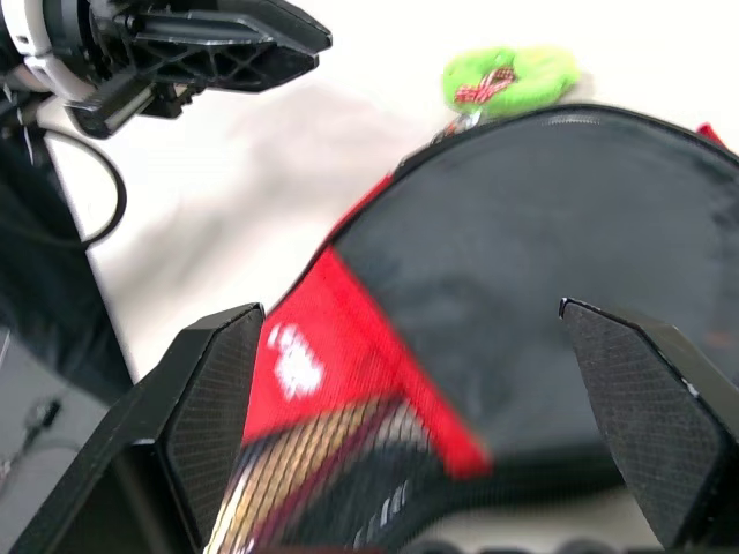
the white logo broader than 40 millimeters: no
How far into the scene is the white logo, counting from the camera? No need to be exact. about 191 millimeters
